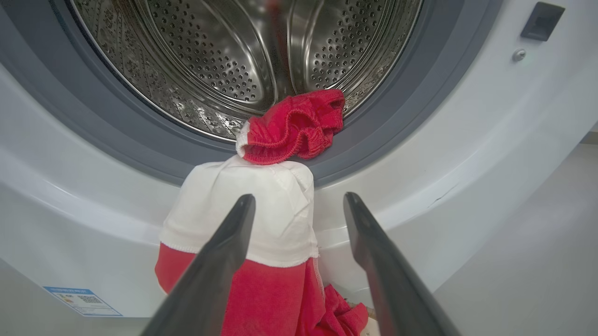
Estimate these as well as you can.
[request] Give the range difference of the point at (121,192) relative to the point at (448,16).
[reply] 75 mm
[request] Compute the depth of the point at (540,95) in camera coordinates.
[reply] 159 mm
[request] In this picture, how far from the camera is the point at (314,147)?
[reply] 207 mm
[request] How far does the point at (427,102) sit from the point at (121,192)?
[reply] 286 mm
[request] How far does the camera sit from the point at (501,58)?
[reply] 157 mm
